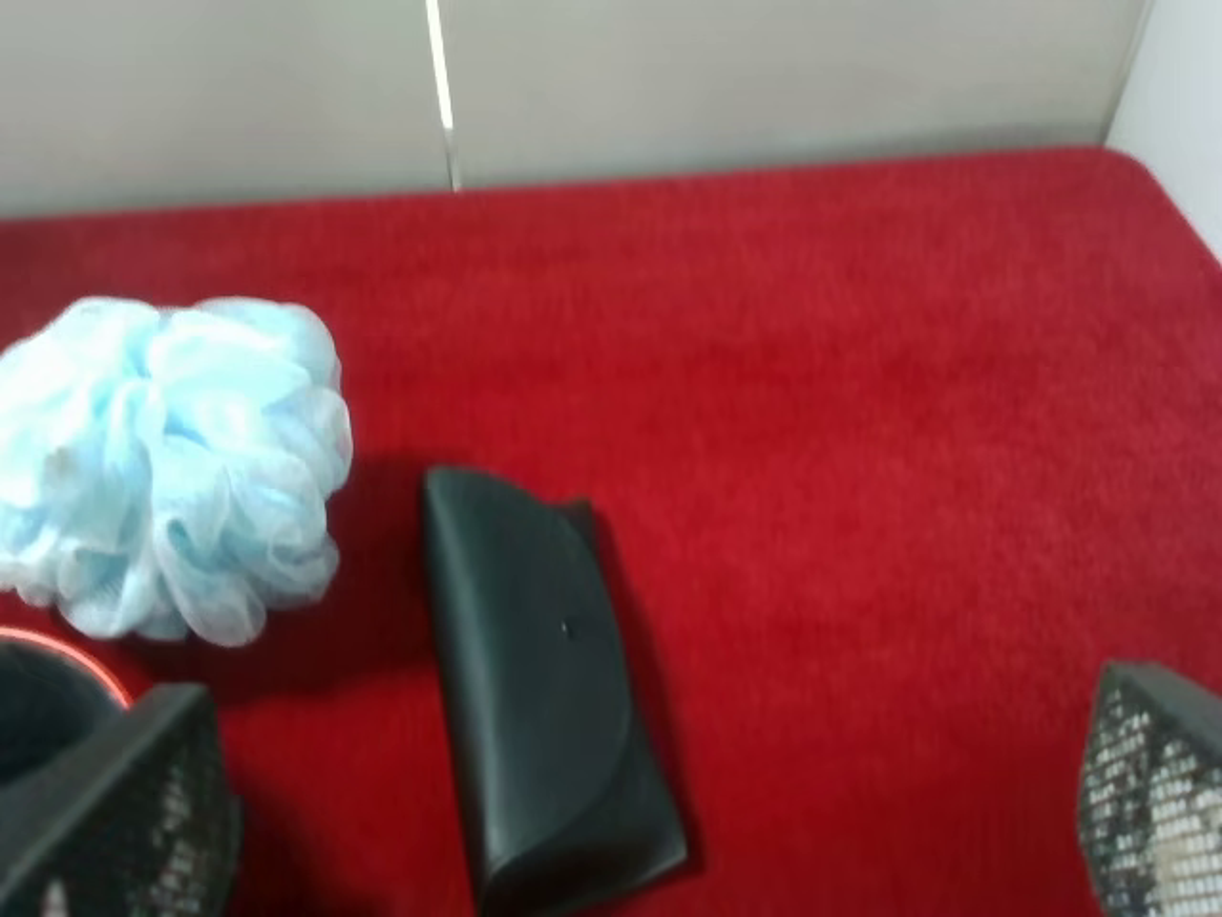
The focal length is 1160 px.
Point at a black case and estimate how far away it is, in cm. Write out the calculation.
Pixel: (569, 816)
Edges: (446, 699), (625, 671)
Size in pixels = √((625 - 446)² + (699 - 671)²) = 181 px
True size ≈ 6.2 cm
Depth = focal length × true size / size in pixels = 1160 × 6.2 / 181 = 39.7 cm
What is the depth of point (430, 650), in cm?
44.5
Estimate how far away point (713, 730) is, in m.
0.42
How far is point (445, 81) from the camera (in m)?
0.63
